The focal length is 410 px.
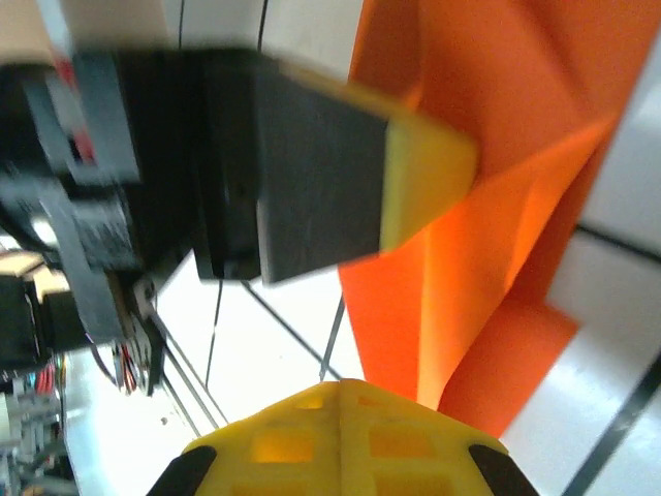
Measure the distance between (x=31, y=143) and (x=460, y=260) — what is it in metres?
0.126

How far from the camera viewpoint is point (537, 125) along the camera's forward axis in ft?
0.359

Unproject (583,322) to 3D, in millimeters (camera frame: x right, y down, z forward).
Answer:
(67, 19, 107)

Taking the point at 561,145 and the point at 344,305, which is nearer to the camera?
the point at 561,145

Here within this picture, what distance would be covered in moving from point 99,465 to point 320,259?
676 mm

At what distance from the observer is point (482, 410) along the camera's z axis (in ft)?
0.431

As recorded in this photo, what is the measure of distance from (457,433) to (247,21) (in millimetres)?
216

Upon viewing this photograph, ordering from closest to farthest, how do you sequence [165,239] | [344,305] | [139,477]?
[165,239], [344,305], [139,477]

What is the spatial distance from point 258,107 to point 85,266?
0.167 feet

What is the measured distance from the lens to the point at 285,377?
0.213 m

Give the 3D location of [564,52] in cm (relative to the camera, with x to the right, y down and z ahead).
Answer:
(6.0, -5.1, 10.4)

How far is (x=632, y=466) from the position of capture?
102 mm

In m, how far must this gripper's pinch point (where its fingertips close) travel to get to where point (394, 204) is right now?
0.050

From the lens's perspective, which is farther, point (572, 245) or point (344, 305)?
point (344, 305)

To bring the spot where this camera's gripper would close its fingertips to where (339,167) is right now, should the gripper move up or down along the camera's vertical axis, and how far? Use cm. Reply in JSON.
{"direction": "up", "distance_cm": 5.5}

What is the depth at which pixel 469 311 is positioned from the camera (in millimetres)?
130

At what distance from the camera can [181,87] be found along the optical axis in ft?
0.306

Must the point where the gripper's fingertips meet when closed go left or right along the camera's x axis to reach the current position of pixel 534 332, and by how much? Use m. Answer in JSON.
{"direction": "right", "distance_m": 0.057}

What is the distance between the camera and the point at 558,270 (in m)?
0.111

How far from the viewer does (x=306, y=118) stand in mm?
93

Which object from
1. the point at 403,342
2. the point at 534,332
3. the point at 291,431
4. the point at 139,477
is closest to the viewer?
the point at 291,431

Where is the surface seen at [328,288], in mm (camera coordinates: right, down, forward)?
(-1, 16, 181)

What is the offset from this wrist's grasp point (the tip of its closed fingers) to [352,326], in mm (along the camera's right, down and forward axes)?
(7, -3, 79)

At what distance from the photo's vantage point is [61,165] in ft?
0.268

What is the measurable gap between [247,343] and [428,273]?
0.449 ft

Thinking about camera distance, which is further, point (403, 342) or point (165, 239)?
point (403, 342)
